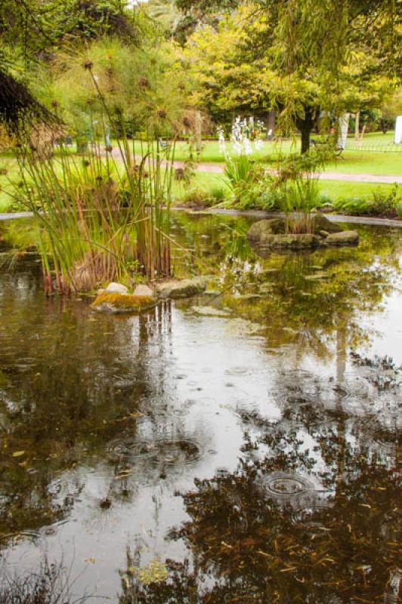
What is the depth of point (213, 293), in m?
8.062
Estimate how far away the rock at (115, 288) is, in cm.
751.6
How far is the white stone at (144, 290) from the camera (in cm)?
753.1
